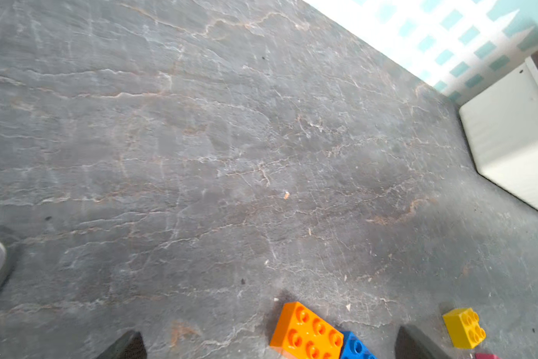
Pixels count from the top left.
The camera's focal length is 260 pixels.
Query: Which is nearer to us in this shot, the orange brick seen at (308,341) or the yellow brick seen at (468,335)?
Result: the orange brick
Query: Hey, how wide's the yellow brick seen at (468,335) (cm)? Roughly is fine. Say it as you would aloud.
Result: four centimetres
